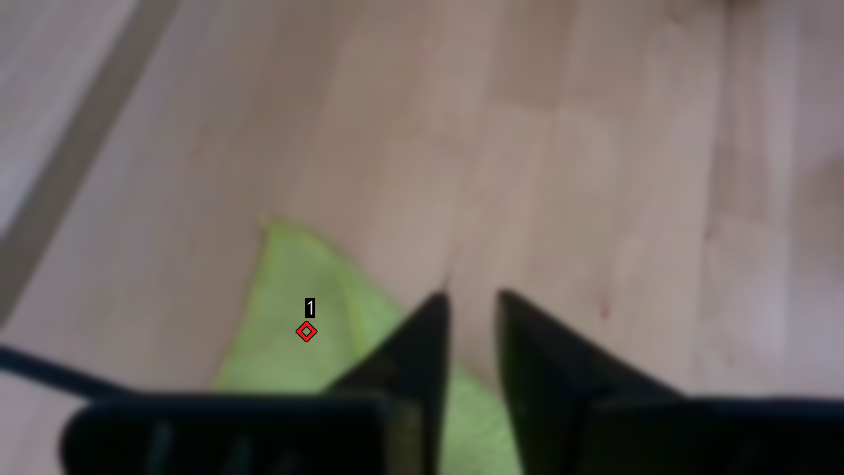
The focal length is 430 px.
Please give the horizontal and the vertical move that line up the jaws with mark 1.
Left by 2.9 inches, down by 2.6 inches
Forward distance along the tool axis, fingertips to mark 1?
About 3.9 inches
